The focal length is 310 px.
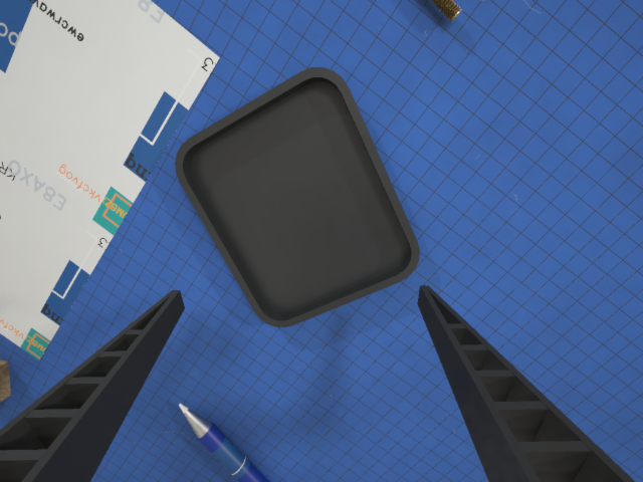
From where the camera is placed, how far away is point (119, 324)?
0.254 metres

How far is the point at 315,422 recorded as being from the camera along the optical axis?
0.845 ft

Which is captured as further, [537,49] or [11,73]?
[11,73]

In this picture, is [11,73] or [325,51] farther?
[11,73]

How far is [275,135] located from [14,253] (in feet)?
0.767

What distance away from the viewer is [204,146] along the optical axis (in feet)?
0.680

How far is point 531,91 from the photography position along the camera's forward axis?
0.182 m

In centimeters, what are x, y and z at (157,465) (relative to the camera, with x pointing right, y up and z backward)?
(-15.3, -20.9, -28.9)

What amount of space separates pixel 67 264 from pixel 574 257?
1.205ft

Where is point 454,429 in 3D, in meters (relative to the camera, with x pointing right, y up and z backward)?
(0.105, -0.149, -0.245)

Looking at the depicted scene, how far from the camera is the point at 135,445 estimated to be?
28.6 centimetres

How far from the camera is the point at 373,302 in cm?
22.6

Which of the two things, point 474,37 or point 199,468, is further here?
point 199,468

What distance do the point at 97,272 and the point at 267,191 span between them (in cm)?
15.5

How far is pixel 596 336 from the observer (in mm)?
214

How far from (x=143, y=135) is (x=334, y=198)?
0.452ft

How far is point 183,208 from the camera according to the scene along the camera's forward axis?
223 mm
